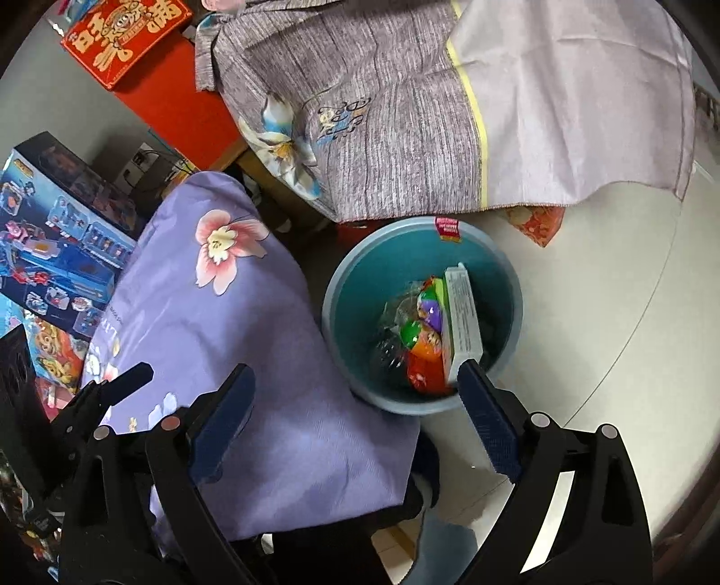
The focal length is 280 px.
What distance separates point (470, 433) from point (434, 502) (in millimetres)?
192

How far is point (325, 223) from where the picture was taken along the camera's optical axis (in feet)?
2.698

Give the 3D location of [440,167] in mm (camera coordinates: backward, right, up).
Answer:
(-325, 110, 159)

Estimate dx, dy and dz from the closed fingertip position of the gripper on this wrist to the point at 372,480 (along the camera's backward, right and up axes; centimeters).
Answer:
(-6.9, 1.3, -12.9)

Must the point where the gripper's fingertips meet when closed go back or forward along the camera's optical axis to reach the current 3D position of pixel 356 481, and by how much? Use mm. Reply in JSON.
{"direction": "forward", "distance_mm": 70}

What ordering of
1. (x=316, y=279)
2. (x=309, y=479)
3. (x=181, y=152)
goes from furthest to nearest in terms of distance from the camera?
(x=316, y=279) > (x=181, y=152) > (x=309, y=479)

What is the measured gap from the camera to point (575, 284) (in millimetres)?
575

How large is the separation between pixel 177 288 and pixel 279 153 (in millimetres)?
327

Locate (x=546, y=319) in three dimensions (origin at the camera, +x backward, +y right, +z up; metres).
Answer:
(-0.586, 0.488, -0.077)

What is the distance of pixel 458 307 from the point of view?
0.313 metres

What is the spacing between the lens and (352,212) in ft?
1.246

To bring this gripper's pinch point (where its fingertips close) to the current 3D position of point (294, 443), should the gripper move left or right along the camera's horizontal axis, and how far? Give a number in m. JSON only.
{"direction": "left", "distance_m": 0.057}

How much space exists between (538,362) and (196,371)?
2.328 feet

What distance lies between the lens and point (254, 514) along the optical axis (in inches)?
7.92

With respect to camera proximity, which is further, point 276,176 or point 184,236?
point 276,176

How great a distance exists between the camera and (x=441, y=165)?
1.063 feet

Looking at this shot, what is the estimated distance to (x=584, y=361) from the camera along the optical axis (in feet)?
1.627

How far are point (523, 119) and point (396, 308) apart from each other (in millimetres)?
351

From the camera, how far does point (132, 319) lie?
0.463 metres

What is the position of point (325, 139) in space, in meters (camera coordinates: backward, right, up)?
(-0.433, -0.054, 0.263)

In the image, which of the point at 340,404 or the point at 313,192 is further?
the point at 313,192

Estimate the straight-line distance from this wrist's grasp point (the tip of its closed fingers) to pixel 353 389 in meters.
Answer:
0.170

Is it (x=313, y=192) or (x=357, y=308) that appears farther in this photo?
(x=313, y=192)

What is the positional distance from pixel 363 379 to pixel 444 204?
9.81 inches

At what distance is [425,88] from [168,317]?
1.871 feet

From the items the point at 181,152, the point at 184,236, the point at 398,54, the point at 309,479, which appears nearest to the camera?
the point at 309,479

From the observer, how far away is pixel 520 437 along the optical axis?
63 mm
